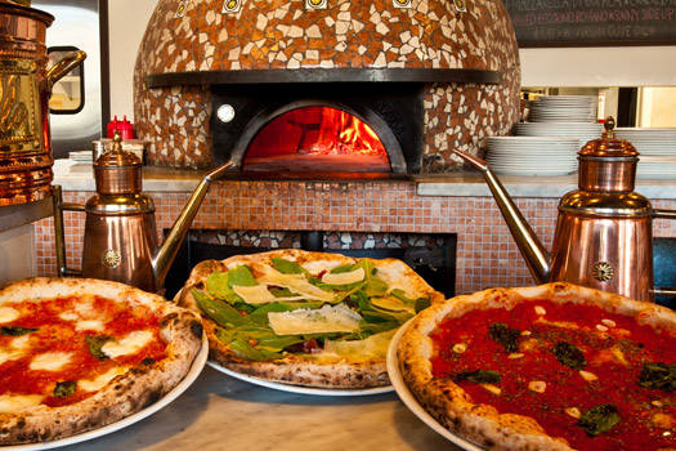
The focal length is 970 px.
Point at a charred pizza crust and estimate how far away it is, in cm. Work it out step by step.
Pixel: (296, 362)
Edges: (175, 300), (441, 300)
Apparent span = 441 - 175 = 266 px
Real span ~ 26.0 cm
Distance from the camera = focal length * real span / apparent span = 970 * 26.0 / 266 = 94.8 cm
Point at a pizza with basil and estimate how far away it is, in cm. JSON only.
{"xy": [28, 364], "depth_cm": 98.7}
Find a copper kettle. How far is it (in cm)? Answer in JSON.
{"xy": [601, 226], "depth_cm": 110.1}
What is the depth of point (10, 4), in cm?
114.4
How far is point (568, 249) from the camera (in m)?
1.131
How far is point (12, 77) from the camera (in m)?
1.174
